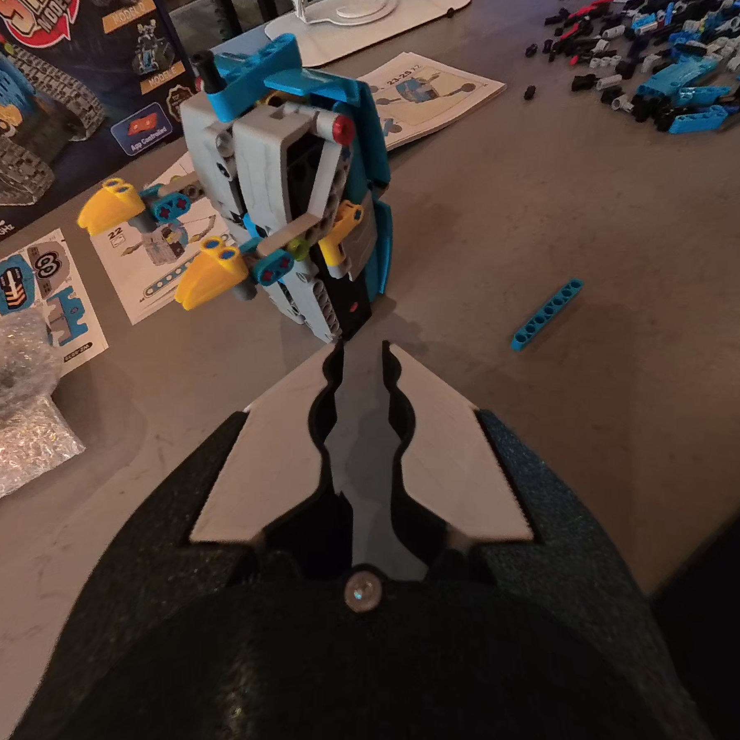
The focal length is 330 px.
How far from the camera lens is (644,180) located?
0.747ft

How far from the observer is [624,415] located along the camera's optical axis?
0.523 ft

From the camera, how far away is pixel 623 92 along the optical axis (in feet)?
0.890

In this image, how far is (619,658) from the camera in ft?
0.155

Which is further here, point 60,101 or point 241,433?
point 60,101

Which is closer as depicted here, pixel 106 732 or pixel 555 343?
pixel 106 732

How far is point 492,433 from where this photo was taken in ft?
0.285

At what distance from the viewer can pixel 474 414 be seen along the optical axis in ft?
0.307

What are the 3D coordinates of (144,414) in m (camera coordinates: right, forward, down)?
(-0.134, 0.197, 0.027)

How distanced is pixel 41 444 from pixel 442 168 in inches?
12.28

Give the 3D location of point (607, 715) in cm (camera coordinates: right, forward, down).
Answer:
(2.9, 4.0, 4.2)

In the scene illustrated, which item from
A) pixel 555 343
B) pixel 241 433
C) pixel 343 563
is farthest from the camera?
pixel 555 343

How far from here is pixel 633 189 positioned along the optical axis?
225 millimetres

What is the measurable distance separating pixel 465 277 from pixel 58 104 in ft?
1.179

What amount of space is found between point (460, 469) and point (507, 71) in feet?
1.303

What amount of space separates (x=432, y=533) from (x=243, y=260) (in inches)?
3.61

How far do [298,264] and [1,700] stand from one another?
0.225 m

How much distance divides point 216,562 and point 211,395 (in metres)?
0.155

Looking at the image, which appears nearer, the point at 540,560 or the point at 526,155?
the point at 540,560

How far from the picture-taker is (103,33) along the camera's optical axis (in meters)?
0.271

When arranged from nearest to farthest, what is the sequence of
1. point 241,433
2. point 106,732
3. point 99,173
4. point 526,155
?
point 106,732 < point 241,433 < point 526,155 < point 99,173

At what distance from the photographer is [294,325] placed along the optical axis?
0.212m

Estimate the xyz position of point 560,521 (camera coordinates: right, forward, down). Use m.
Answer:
(0.038, 0.066, 0.030)
